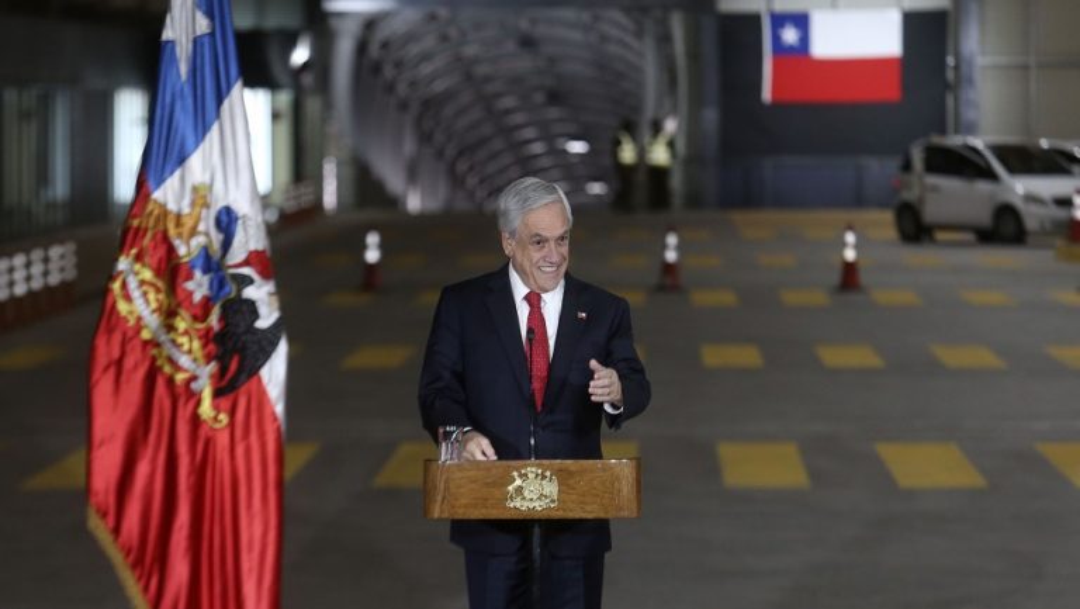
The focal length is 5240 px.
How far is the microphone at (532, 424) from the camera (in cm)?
1564.9
